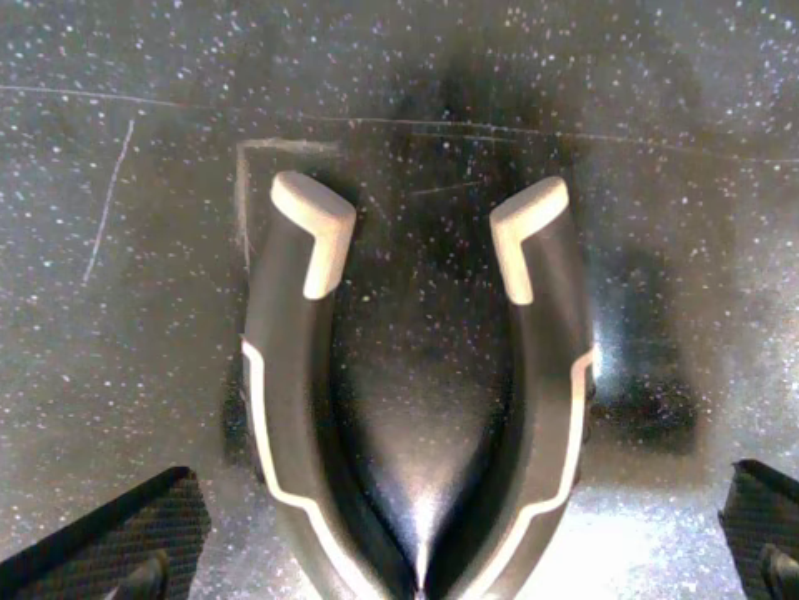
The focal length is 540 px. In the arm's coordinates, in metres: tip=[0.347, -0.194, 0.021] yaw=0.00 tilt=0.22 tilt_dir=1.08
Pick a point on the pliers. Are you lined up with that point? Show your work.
Pliers: at (550, 367)
Spot straight below the gripper: (450, 469)
Error right in the picture ≈ 0.015 m
Error up in the picture ≈ 0.028 m
Picture right, in the arm's axes = (cos(yaw), sin(yaw)) = (cos(0.00), sin(0.00)) = (1.000, 0.000)
Picture up, in the arm's axes = (-sin(yaw), cos(yaw)) = (0.000, 1.000)
Move = error right * picture right + error up * picture up = 0.015 * (1.000, 0.000) + 0.028 * (0.000, 1.000) = (0.015, 0.028) m
New position = tip + move = (0.347, -0.194) + (0.015, 0.028) = (0.362, -0.166) m
Distance to move = sqrt(0.015^2 + 0.028^2) = 0.032 m
Lined up (within 0.02 m)? 0.032 >= 0.02, so no
